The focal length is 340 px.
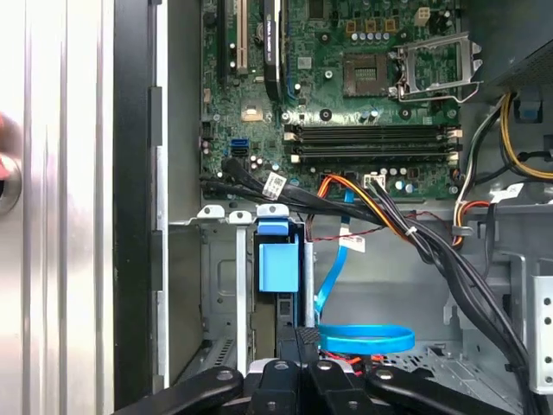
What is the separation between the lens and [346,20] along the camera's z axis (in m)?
0.328

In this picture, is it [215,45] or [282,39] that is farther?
[215,45]

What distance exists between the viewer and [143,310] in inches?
6.82

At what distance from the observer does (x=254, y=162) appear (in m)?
0.324

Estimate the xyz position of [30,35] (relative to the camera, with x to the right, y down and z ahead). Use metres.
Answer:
(-0.262, -0.190, 0.365)

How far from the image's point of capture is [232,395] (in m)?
0.102

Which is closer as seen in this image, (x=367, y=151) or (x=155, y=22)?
(x=155, y=22)

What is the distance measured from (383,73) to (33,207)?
383mm

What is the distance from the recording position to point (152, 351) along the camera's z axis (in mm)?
176

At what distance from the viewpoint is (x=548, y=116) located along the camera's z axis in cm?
32.4

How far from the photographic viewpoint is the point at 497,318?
218 millimetres

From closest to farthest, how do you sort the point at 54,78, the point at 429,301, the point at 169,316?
the point at 169,316 < the point at 429,301 < the point at 54,78

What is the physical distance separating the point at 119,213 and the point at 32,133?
0.896 ft

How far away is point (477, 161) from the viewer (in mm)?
325

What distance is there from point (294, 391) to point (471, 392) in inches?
8.31

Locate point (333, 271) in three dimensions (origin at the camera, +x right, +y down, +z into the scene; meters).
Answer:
(0.047, 0.047, 0.271)

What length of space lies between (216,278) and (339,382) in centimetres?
25.2
